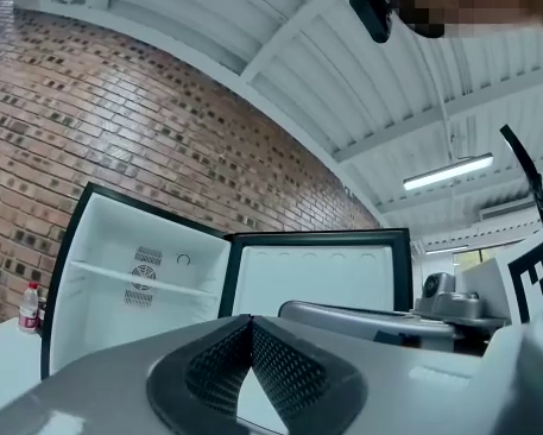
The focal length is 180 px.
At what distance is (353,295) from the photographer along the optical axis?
30.8cm

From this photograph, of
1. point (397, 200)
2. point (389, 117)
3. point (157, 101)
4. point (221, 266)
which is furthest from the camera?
point (397, 200)

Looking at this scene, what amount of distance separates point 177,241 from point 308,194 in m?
1.225

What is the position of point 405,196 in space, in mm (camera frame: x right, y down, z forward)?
(2393, -399, 2860)

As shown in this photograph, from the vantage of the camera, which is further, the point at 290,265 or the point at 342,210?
the point at 342,210

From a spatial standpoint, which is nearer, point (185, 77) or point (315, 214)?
point (185, 77)

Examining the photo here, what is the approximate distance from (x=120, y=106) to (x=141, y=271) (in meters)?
0.847

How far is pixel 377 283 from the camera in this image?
300 mm

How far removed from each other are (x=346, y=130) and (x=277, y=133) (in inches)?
40.69

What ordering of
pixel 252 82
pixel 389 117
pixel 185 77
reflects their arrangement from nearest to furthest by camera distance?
pixel 185 77, pixel 252 82, pixel 389 117

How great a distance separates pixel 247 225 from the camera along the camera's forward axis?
1011mm

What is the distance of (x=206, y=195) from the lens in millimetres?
872

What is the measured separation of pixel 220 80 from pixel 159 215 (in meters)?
1.332

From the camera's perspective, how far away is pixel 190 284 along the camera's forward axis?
0.552 m

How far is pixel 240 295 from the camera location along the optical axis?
1.263 ft

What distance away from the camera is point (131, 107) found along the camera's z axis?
0.681 meters

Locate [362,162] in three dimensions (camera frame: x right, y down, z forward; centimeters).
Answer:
(126.7, -76.8, 234.3)

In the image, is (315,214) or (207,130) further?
(315,214)

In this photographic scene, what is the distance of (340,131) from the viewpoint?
78.67 inches

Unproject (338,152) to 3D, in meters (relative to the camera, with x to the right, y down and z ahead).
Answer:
(0.879, -0.852, 2.266)

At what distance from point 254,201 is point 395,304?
3.016 ft

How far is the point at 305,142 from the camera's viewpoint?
5.712 feet

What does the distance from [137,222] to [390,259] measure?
1.892ft
